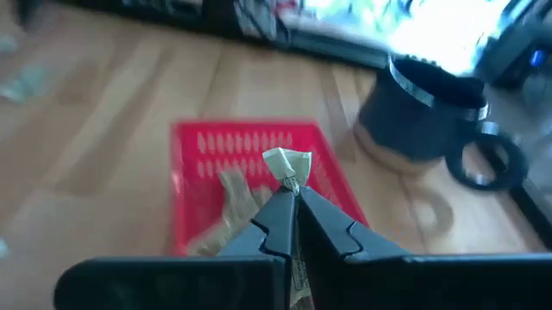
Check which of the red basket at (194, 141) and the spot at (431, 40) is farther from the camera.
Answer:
the spot at (431, 40)
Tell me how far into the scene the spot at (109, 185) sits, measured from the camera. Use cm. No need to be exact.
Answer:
21 cm
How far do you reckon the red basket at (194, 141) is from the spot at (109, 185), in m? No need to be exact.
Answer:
0.08 m
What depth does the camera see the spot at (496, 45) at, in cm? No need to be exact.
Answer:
268 cm
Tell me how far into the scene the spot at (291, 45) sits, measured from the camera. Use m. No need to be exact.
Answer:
0.41 m
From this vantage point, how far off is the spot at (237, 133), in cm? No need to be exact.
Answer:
21 cm
